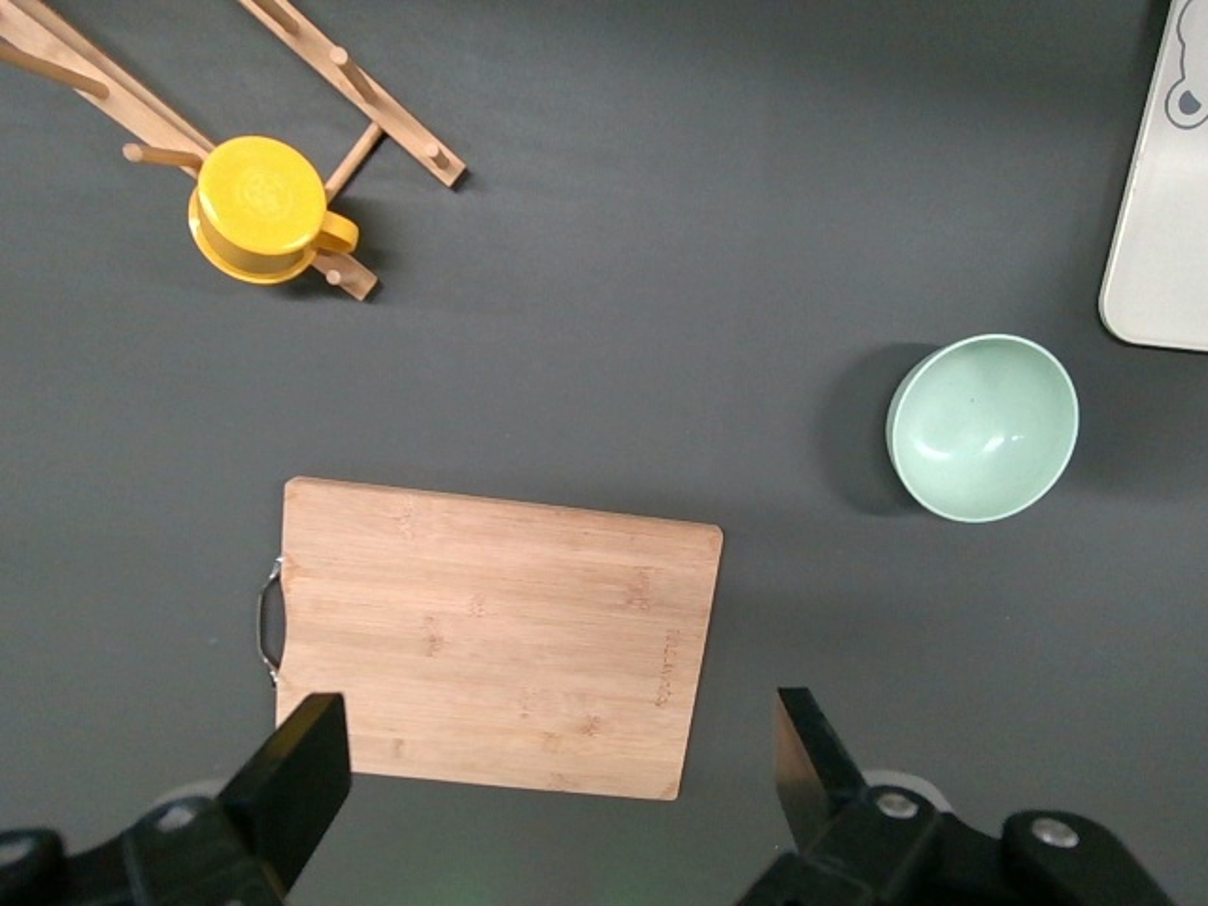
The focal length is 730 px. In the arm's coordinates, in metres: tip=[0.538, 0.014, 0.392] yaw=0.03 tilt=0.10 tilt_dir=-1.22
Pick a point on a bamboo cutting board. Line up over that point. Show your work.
Bamboo cutting board: at (504, 642)
Going straight down, the gripper lands at: (578, 446)
Gap right in the picture ≈ -0.063 m
Gap up in the picture ≈ -0.153 m
Picture right, in the arm's axes = (cos(yaw), sin(yaw)) = (cos(0.03), sin(0.03)) = (1.000, 0.030)
Picture up, in the arm's axes = (-sin(yaw), cos(yaw)) = (-0.030, 1.000)
Move = gap right × picture right + gap up × picture up = -0.063 × (1.000, 0.030) + (-0.153) × (-0.030, 1.000) = (-0.058, -0.155) m
Goal = tip + move = (0.538, 0.014) + (-0.058, -0.155) = (0.480, -0.141) m
Length of the move = √((-0.058)² + (-0.155)²) = 0.165 m
Lined up already (within 0.02 m)? 0.165 ≥ 0.02, so no
